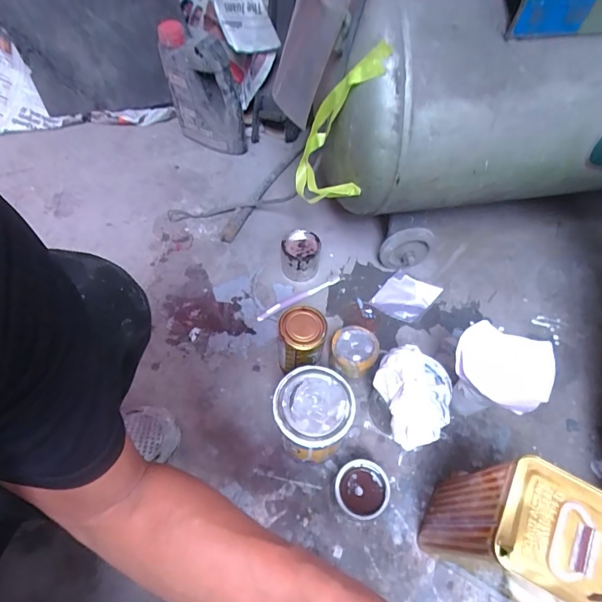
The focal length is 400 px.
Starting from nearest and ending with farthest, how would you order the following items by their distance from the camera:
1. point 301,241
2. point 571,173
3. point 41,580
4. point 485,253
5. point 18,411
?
point 18,411
point 41,580
point 571,173
point 301,241
point 485,253

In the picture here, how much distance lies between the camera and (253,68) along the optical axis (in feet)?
3.004

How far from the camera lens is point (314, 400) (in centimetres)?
53.4

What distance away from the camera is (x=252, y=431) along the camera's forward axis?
0.643m

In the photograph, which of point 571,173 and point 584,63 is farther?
point 571,173

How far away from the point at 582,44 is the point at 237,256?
0.625 meters

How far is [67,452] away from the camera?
25.7 centimetres

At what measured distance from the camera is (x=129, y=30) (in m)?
0.890

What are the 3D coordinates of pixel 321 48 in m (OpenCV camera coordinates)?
(0.025, -0.313, 0.495)

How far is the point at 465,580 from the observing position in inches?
21.50

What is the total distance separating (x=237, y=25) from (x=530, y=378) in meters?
0.872

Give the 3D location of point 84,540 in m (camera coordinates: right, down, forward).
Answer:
(-0.169, 0.188, 0.313)

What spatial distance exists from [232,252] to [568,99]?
1.991 ft

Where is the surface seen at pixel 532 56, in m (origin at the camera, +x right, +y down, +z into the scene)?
(0.269, -0.285, 0.464)

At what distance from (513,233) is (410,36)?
54.5cm

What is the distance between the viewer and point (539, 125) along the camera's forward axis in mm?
516

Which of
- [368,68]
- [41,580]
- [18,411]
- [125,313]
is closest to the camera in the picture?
[18,411]

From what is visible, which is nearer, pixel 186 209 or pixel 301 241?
pixel 301 241

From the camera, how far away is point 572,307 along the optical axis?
780 mm

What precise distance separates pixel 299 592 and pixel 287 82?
0.592m

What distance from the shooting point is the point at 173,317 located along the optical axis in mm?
754

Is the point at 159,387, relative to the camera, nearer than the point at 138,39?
Yes

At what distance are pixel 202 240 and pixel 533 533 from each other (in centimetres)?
73.2
